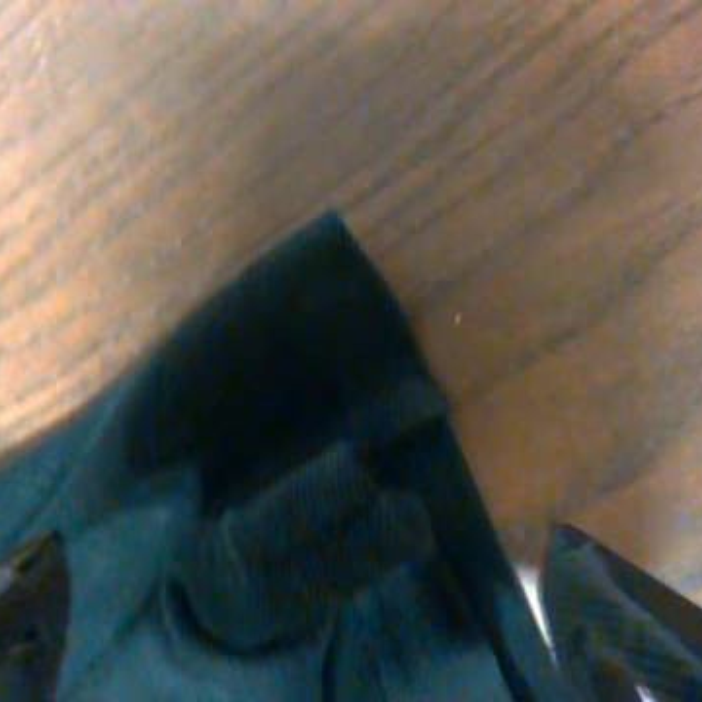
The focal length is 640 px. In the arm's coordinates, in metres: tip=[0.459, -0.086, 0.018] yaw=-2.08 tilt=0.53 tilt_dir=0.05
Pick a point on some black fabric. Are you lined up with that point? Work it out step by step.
Black fabric: at (252, 486)
Where the gripper would land: (334, 541)
Offset right in the image ~ -0.017 m
Offset up in the image ~ 0.009 m
Image right, in the arm's axes = (cos(yaw), sin(yaw)) = (cos(-2.08), sin(-2.08)) = (-0.487, -0.873)
Image up, in the arm's axes = (-sin(yaw), cos(yaw)) = (0.873, -0.487)
Move = offset right * image right + offset up * image up = -0.017 * (-0.487, -0.873) + 0.009 * (0.873, -0.487) = (0.016, 0.010) m
New position = tip + move = (0.459, -0.086) + (0.016, 0.010) = (0.475, -0.076) m
Length of the move = sqrt(0.016**2 + 0.010**2) = 0.019 m
Lined up (within 0.02 m)? 0.019 < 0.02, so yes
